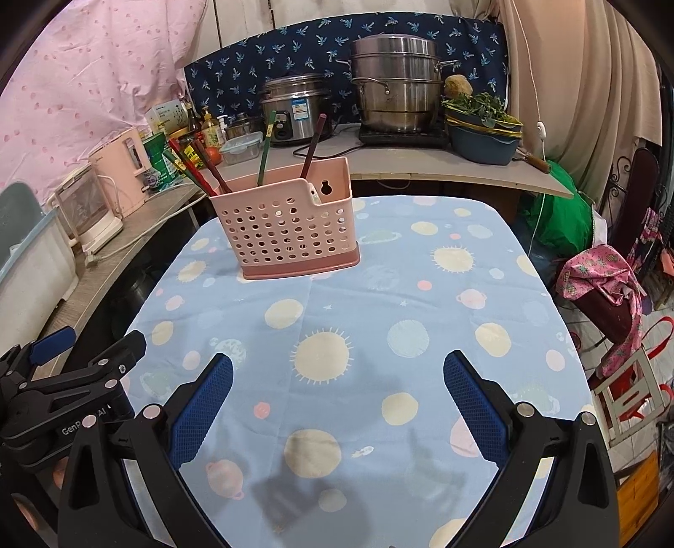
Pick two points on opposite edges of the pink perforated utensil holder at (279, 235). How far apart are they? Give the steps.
True span ≈ 16.0 cm
Edge pixels: (276, 168), (297, 275)
Span in pixels = √((297 − 276)² + (275 − 168)²) = 109 px
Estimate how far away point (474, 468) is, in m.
0.167
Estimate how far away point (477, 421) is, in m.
0.074
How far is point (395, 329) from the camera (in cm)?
29.3
